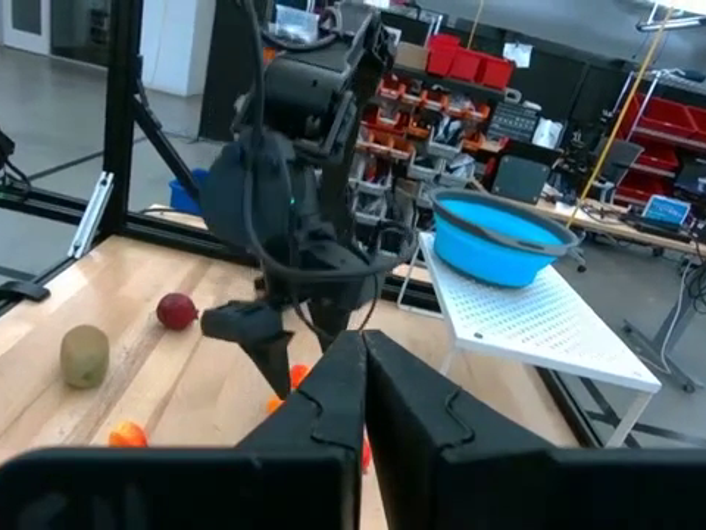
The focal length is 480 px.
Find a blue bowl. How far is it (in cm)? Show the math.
Pixel: (497, 242)
Opposite edges: (434, 216), (550, 263)
Apparent size = sqrt((550 - 434)**2 + (263 - 216)**2) = 125 px
True size ~ 15.2 cm
Distance = focal length * true size / apparent size = 480 * 15.2 / 125 = 58.4 cm
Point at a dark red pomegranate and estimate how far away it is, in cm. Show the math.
Pixel: (178, 314)
Opposite edges: (162, 297), (188, 323)
Apparent size = sqrt((188 - 162)**2 + (323 - 297)**2) = 37 px
True size ~ 4.6 cm
Distance = focal length * true size / apparent size = 480 * 4.6 / 37 = 59.7 cm
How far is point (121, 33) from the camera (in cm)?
68.4
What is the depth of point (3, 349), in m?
0.510
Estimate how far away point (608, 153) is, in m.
3.409
